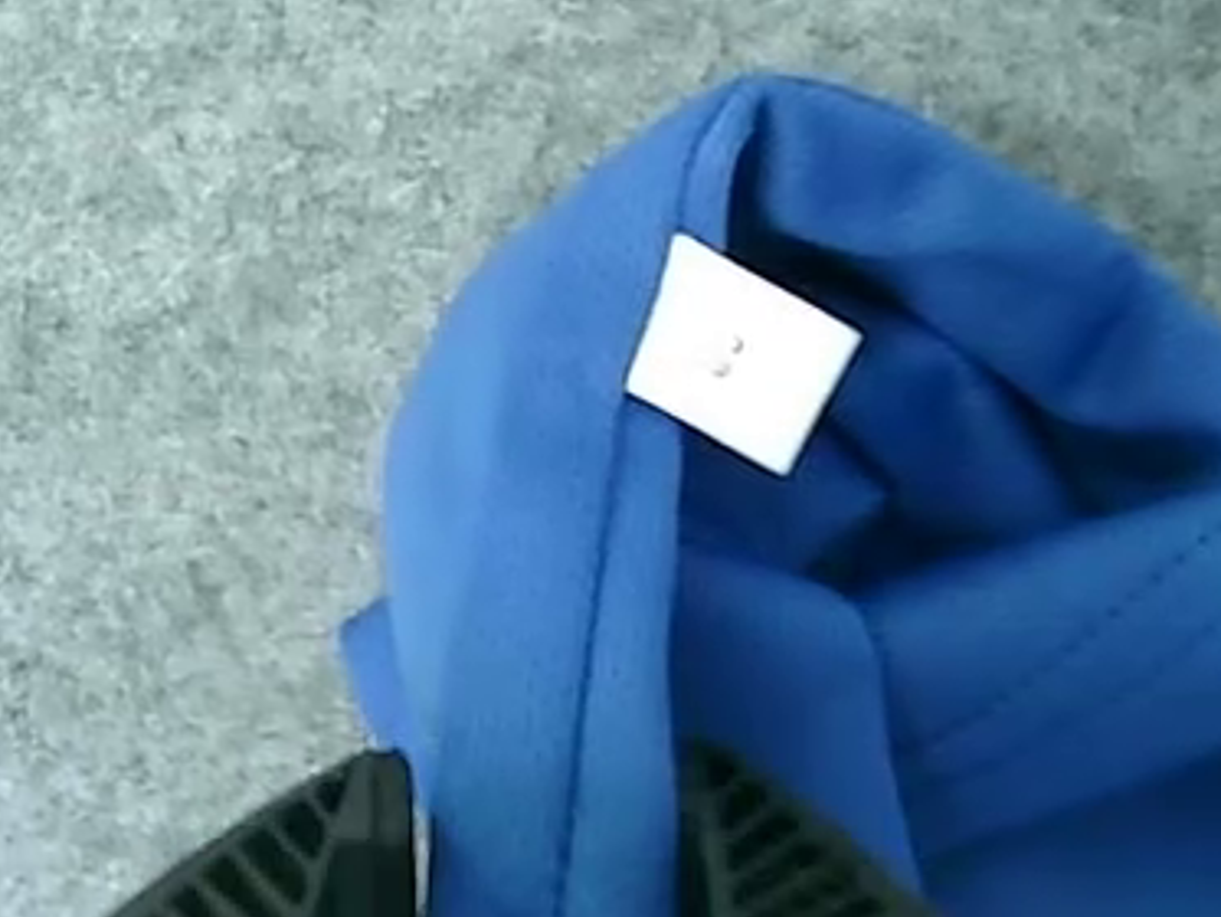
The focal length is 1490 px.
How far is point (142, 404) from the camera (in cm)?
18.3
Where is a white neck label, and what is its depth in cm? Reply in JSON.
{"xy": [738, 355], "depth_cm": 12.6}
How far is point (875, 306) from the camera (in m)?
0.15
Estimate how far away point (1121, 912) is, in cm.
15.5
